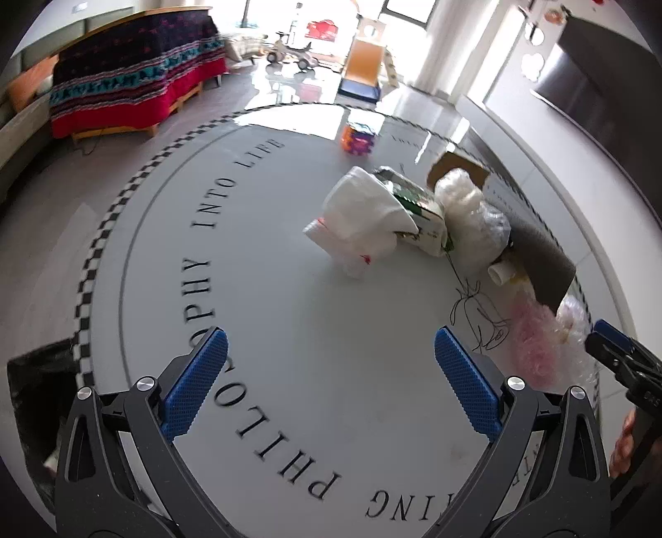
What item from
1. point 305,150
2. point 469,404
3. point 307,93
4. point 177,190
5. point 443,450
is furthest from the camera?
point 307,93

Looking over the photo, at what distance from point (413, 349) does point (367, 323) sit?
0.151 ft

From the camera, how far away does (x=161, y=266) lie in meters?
0.179

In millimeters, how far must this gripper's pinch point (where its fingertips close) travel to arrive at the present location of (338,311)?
70

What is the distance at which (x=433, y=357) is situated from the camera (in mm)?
197

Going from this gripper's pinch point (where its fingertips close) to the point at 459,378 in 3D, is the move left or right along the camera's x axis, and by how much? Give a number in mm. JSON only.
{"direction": "right", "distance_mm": 49}

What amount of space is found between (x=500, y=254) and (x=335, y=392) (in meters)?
0.194

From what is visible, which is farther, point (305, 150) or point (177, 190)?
point (305, 150)

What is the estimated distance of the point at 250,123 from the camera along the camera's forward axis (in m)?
0.336

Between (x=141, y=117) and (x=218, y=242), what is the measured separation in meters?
1.179

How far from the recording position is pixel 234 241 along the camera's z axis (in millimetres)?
213

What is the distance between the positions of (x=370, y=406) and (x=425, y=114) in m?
2.618

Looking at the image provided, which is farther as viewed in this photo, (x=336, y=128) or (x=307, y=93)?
(x=307, y=93)

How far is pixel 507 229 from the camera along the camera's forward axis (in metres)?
0.198

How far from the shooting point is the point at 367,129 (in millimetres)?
327

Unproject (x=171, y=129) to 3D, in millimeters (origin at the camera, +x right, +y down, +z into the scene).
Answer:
(-839, -704, 986)

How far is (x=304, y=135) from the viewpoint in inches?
13.71

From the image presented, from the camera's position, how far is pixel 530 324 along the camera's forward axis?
0.212 m

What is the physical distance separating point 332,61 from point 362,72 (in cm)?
59.5

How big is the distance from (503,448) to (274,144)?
368 mm

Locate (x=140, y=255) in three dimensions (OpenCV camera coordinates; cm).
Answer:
(-16.9, -0.9, 17.8)

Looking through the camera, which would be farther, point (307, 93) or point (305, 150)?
point (307, 93)

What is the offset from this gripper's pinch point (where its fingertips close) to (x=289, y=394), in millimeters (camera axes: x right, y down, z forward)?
(-29, 51, 24)

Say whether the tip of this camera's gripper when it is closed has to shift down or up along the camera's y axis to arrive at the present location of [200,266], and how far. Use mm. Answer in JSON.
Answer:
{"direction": "up", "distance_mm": 34}

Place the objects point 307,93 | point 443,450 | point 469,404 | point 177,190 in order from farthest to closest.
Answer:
point 307,93, point 177,190, point 443,450, point 469,404

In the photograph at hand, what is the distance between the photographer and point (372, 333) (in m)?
0.197

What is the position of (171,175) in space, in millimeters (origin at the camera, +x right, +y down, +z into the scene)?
(-187, -104, 238)
